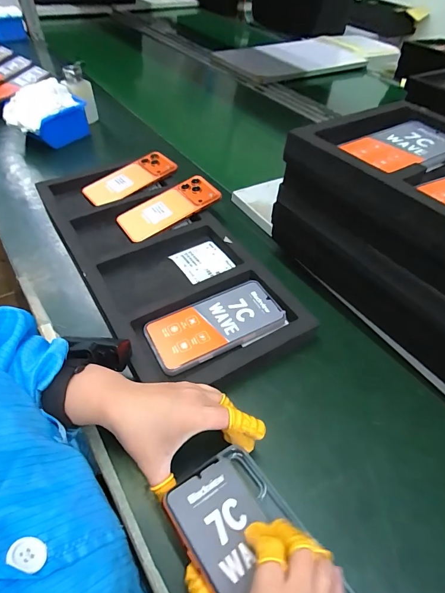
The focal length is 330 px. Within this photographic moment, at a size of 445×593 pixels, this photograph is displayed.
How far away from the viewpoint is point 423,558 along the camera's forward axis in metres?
0.270

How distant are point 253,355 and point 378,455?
16.1 cm

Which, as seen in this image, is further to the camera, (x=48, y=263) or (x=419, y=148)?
(x=48, y=263)

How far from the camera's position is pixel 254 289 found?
44.4 centimetres

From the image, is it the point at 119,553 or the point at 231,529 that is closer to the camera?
the point at 119,553

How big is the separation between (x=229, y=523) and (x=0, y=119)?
89.5 cm

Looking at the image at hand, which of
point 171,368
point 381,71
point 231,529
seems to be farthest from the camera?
point 381,71

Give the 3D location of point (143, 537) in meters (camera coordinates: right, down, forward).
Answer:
(-0.070, 0.212, 0.271)

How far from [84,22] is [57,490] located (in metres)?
1.756

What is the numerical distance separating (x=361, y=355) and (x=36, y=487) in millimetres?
363

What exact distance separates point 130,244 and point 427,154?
398 millimetres

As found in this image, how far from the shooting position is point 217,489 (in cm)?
26.8

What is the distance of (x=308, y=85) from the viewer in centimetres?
117.2

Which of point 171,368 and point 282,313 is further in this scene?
point 282,313

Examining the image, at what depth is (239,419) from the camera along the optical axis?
27.8 centimetres

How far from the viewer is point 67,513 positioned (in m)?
0.197

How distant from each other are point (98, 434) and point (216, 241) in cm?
32.0

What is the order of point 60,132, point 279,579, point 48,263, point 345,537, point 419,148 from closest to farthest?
1. point 279,579
2. point 345,537
3. point 419,148
4. point 48,263
5. point 60,132

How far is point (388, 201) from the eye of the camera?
322 mm

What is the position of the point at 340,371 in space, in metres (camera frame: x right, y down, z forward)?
(0.141, 0.092, 0.394)

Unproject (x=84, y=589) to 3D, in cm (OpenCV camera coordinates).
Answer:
(-7.9, 16.8, 17.2)

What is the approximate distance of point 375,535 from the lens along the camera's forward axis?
0.278 meters

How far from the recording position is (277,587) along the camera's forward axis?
0.194 meters
